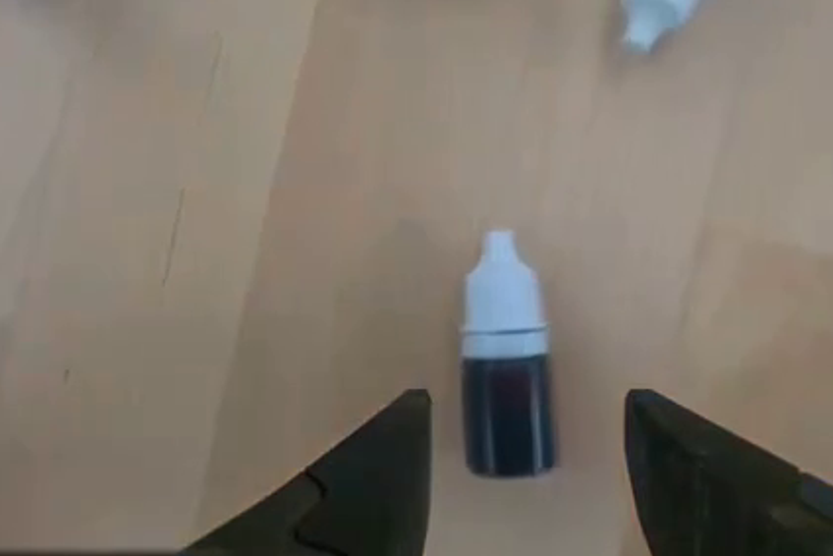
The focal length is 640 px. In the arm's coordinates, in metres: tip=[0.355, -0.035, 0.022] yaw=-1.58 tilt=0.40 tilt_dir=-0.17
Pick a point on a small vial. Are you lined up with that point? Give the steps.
Small vial: pixel (507, 415)
Going straight down, the gripper lands at: (508, 416)
Offset right in the picture ≈ 0.000 m
Offset up in the picture ≈ 0.000 m
Picture right, in the arm's axes = (cos(yaw), sin(yaw)) = (cos(-1.58), sin(-1.58)) = (-0.009, -1.000)
Picture up, in the arm's axes = (-sin(yaw), cos(yaw)) = (1.000, -0.009)
Move = offset right × picture right + offset up × picture up = 0.000 × (-0.009, -1.000) + 0.000 × (1.000, -0.009) = (0.000, 0.000) m
Target = tip + move = (0.355, -0.035) + (0.000, 0.000) = (0.355, -0.035) m
Distance to move = √(0.000² + 0.000²) = 0.000 m
Lined up (within 0.02 m)? 0.000 < 0.02, so yes
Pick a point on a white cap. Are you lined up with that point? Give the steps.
White cap: pixel (503, 331)
Going straight down, the gripper lands at: (508, 416)
Offset right in the picture ≈ -0.001 m
Offset up in the picture ≈ 0.016 m
Picture right, in the arm's axes = (cos(yaw), sin(yaw)) = (cos(-1.58), sin(-1.58)) = (-0.009, -1.000)
Picture up, in the arm's axes = (-sin(yaw), cos(yaw)) = (1.000, -0.009)
Move = offset right × picture right + offset up × picture up = -0.001 × (-0.009, -1.000) + 0.016 × (1.000, -0.009) = (0.016, 0.001) m
Target = tip + move = (0.355, -0.035) + (0.016, 0.001) = (0.371, -0.034) m
Distance to move = √(0.016² + 0.001²) = 0.016 m
Lined up (within 0.02 m)? 0.016 < 0.02, so yes
